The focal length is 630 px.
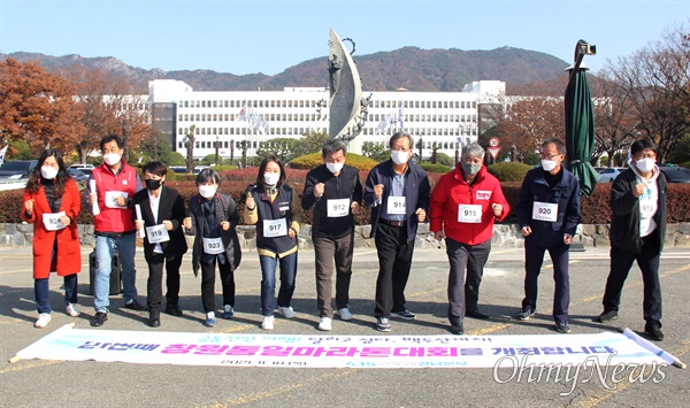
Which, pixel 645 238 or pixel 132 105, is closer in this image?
pixel 645 238

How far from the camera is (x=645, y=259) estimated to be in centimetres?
612

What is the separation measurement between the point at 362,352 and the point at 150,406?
1873mm

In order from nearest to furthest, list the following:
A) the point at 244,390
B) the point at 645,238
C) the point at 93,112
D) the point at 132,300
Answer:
the point at 244,390, the point at 645,238, the point at 132,300, the point at 93,112

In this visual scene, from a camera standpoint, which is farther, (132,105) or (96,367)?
(132,105)

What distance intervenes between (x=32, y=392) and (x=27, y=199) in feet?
8.76

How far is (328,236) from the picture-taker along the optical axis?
637 centimetres

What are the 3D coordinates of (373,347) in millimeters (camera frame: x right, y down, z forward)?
(250, 1277, 5590)

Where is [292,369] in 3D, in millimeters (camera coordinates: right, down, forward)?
(-419, 1327, 5043)

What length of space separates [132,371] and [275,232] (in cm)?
205

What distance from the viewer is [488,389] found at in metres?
4.59

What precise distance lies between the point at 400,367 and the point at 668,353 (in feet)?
7.68

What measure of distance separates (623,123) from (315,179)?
4461 centimetres

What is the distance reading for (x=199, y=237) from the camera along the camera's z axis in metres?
6.56

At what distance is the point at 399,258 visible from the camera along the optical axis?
21.0ft

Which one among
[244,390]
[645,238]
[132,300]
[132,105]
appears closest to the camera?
[244,390]

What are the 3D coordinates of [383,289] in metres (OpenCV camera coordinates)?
(0.38, 0.84, 6.25)

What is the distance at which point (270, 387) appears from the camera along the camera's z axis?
4.65 metres

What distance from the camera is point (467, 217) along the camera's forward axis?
6.16m

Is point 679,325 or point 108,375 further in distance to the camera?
point 679,325

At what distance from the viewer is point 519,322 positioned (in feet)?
21.4

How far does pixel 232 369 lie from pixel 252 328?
1303 mm

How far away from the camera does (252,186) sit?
256 inches
